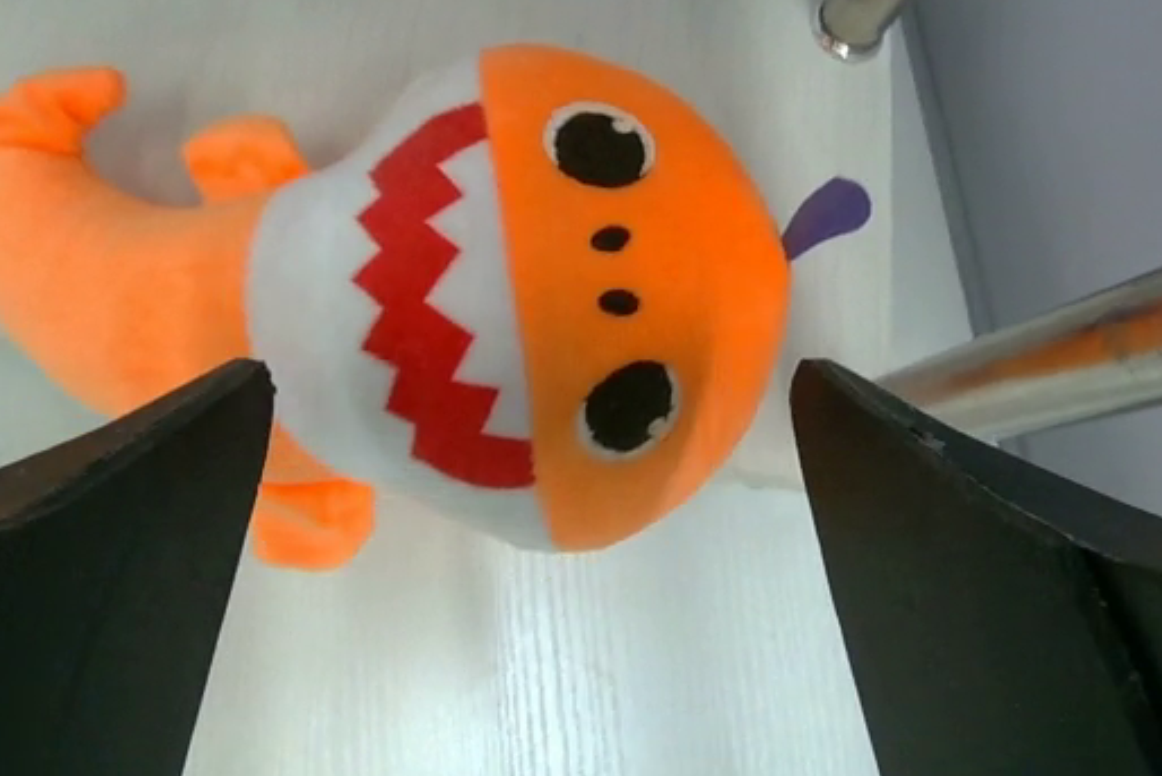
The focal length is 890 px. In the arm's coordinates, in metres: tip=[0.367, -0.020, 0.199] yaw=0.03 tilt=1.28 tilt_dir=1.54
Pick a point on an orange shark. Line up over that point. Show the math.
Orange shark: at (505, 297)
Where the gripper would land: (512, 401)
Error right in the picture: about -0.003 m
Error up in the picture: about 0.019 m
Picture right, in the arm's axes = (cos(yaw), sin(yaw)) = (cos(0.03), sin(0.03)) = (1.000, 0.030)
Picture up, in the arm's axes = (-sin(yaw), cos(yaw)) = (-0.030, 1.000)
Move = error right * picture right + error up * picture up = -0.003 * (1.000, 0.030) + 0.019 * (-0.030, 1.000) = (-0.004, 0.019) m
New position = tip + move = (0.367, -0.020) + (-0.004, 0.019) = (0.363, -0.001) m
Length of the move = sqrt((-0.004)^2 + 0.019^2) = 0.019 m
Lined up before moving (within 0.02 m)? 0.019 < 0.02, so yes
